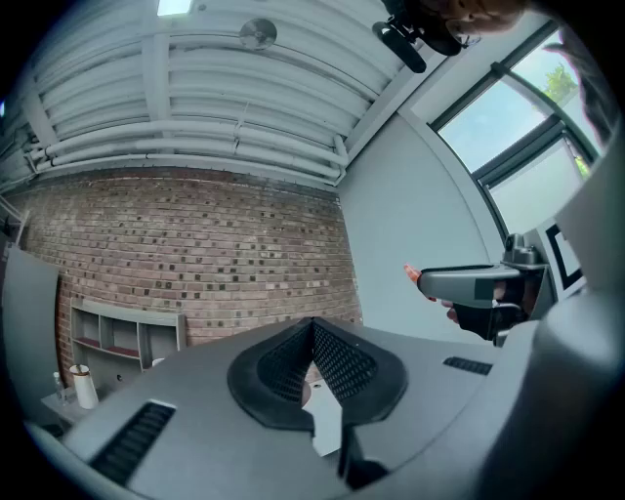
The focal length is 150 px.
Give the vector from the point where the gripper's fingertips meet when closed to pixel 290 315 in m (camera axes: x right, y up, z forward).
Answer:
(-0.148, -0.434, 0.884)

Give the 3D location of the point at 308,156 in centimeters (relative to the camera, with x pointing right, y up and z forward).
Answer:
(-1.8, 83.2, 122.0)

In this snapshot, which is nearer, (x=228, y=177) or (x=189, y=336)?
(x=189, y=336)

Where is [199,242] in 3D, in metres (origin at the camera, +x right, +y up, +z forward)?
(-0.764, 0.036, 0.884)

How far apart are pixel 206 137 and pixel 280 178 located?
0.760 metres

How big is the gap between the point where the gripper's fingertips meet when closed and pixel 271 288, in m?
0.968

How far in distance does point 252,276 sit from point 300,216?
2.228 ft

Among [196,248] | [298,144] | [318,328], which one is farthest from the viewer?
[298,144]

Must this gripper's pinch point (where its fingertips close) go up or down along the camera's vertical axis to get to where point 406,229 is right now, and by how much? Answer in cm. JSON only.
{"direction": "up", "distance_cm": 18.7}

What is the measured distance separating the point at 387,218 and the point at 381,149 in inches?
27.07

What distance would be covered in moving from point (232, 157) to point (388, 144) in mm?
1382

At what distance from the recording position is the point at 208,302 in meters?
0.796

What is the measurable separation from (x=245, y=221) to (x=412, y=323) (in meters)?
1.464

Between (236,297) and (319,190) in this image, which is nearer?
(236,297)

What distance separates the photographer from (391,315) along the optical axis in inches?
40.17

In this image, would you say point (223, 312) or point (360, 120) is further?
point (360, 120)

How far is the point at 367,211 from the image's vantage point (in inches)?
51.67

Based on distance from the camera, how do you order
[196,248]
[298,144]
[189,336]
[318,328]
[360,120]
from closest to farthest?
1. [318,328]
2. [189,336]
3. [196,248]
4. [298,144]
5. [360,120]

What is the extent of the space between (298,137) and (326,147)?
33.1 centimetres

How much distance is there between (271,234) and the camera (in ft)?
3.760

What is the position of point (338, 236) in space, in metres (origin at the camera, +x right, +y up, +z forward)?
(0.280, 0.110, 1.439)

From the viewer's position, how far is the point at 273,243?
112.7cm

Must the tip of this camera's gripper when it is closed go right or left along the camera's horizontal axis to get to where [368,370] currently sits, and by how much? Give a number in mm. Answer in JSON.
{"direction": "right", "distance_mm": 18}

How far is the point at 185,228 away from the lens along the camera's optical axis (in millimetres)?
861

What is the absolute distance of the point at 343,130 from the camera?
4.082 ft

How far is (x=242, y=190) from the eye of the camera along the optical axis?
1159mm

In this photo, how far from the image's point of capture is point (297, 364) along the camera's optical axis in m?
0.079
